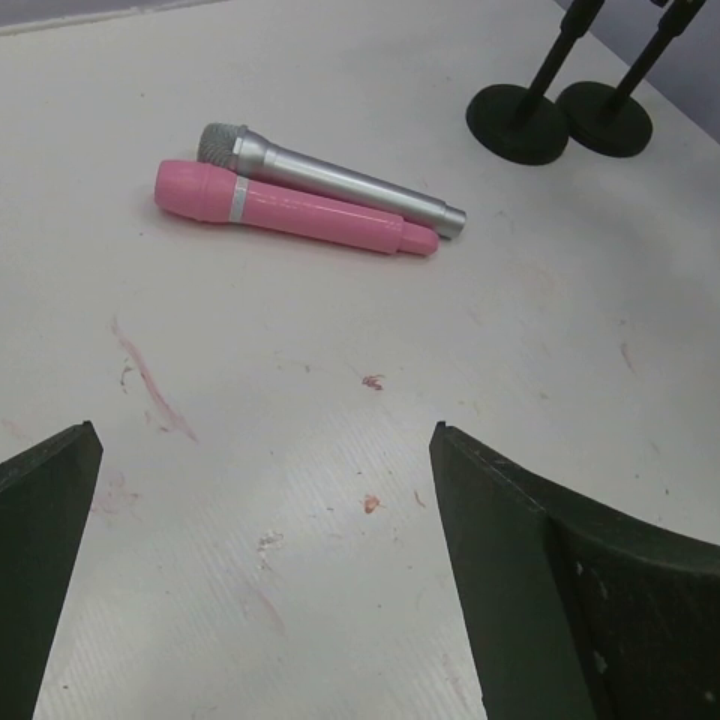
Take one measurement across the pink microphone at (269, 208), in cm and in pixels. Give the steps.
Physical size ≈ 23.4 cm
Edge pixels: (156, 180), (435, 250)
Size in pixels = √((435 - 156)² + (250 - 180)²) = 288 px
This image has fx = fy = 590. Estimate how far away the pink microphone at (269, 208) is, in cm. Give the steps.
Distance = focal length · physical size / size in pixels = 590 · 23.4 / 288 = 47.9 cm
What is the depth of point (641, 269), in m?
0.548
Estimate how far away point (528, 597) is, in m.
0.091
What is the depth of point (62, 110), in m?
0.521
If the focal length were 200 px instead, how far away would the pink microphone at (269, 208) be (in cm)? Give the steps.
Distance = focal length · physical size / size in pixels = 200 · 23.4 / 288 = 16.2 cm
